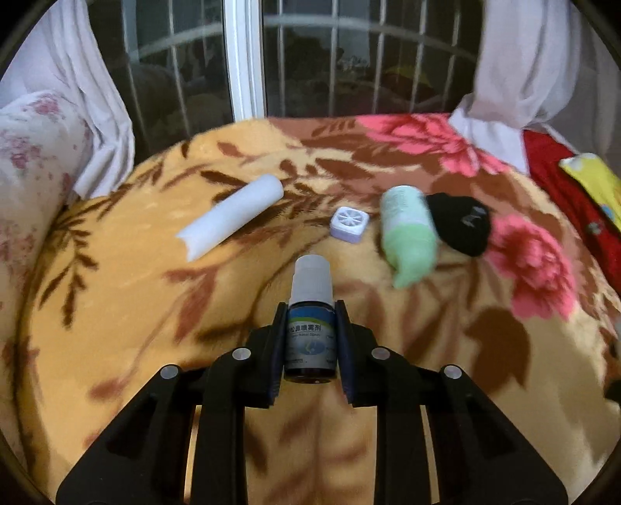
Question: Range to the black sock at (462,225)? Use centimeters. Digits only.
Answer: 19.2

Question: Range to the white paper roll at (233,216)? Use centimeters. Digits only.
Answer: 20.9

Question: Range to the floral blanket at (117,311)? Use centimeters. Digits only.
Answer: 15.7

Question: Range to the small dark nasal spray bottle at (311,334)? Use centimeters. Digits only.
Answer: 9.7

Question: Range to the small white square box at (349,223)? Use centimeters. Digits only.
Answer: 21.6

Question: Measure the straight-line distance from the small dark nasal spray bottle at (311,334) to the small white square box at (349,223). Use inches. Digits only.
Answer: 5.4

